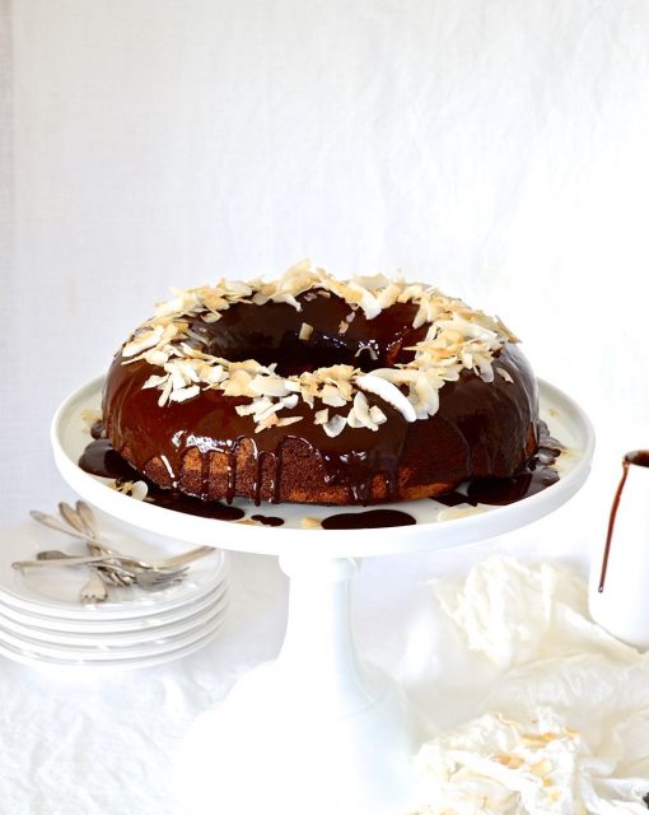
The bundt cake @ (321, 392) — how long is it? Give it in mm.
255 millimeters
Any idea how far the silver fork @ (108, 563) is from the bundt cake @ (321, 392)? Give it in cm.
31.2 centimeters
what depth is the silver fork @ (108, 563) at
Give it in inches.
57.1 inches
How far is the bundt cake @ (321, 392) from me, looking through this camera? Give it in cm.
120.1 centimeters
